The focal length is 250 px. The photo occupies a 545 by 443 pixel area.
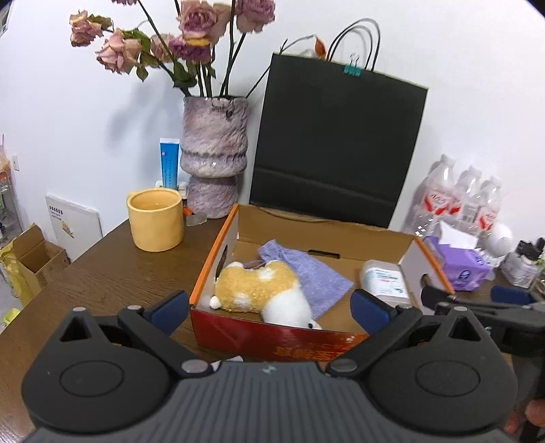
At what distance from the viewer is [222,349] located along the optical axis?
25.9 centimetres

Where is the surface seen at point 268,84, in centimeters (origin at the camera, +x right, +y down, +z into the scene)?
(-0.3, -23.3, 36.1)

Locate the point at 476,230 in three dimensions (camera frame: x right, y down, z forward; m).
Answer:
(0.458, 0.002, 0.429)

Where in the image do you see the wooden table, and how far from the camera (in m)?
(102, 273), 0.331 m

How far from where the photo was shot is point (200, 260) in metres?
0.40

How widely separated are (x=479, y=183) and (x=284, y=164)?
457mm

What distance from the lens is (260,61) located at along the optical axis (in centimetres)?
43.7

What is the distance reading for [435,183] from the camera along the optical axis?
0.43m

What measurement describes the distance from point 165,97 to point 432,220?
0.66 meters

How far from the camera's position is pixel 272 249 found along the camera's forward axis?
14.80 inches

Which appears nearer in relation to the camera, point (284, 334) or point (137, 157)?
point (284, 334)

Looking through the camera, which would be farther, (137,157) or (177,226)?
(137,157)

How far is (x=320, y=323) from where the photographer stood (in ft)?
1.03

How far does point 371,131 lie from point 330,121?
66mm

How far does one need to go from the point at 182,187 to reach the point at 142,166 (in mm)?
187

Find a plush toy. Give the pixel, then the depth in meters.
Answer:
(259, 290), 0.290 meters

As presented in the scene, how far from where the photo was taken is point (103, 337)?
63 millimetres

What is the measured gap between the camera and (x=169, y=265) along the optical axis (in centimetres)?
37.4

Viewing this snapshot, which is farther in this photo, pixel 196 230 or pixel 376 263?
pixel 196 230
